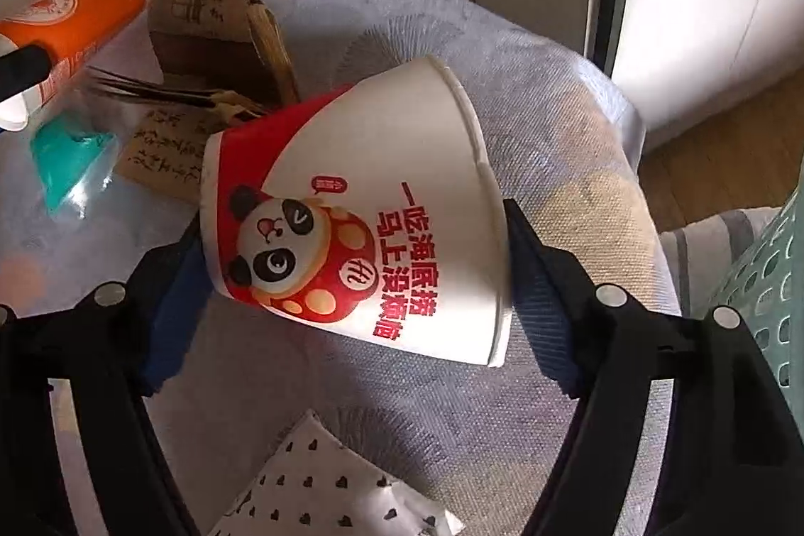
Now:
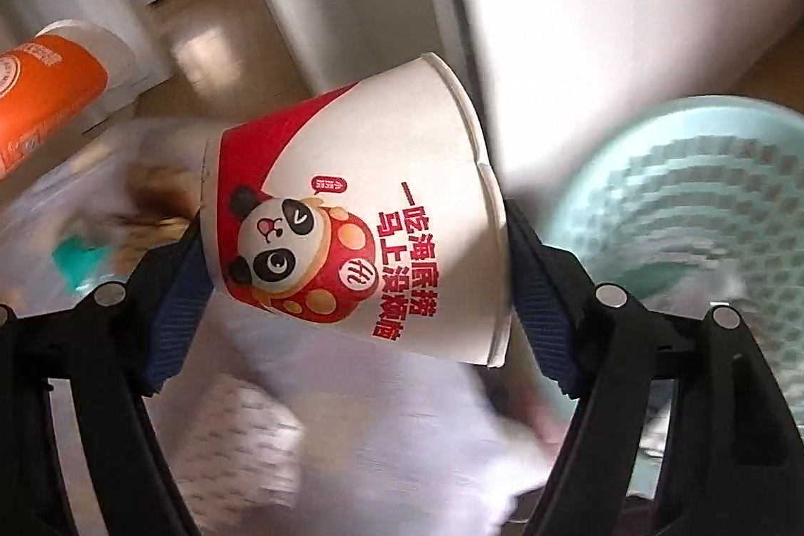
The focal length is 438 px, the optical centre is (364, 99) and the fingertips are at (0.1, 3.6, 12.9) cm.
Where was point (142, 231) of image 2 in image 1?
[166, 110]
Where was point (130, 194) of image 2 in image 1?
[158, 55]
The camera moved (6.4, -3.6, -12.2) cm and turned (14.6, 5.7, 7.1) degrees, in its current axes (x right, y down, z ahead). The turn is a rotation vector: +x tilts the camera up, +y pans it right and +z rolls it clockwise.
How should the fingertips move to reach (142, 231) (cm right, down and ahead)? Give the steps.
Same point in image 1: (166, 110)
Lens distortion: too large to triangulate
Depth ~ 27.1 cm
Right of the camera ~ -15.7 cm
Down from the camera ~ 9.3 cm
From the fingertips = (right, down, depth) - fingertips = (-15.7, 9.3, 27.1) - (0.1, 3.6, 12.9) = (-15.8, 5.7, 14.2) cm
Between the fingers? no
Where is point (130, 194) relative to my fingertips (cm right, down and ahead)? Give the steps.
Same point in image 1: (158, 55)
Lens distortion: too large to triangulate
Depth ~ 28.4 cm
Right of the camera ~ -17.2 cm
Down from the camera ~ 7.0 cm
From the fingertips = (right, down, depth) - fingertips = (-17.2, 7.0, 28.4) - (0.1, 3.6, 12.9) = (-17.3, 3.4, 15.5) cm
Between the fingers? no
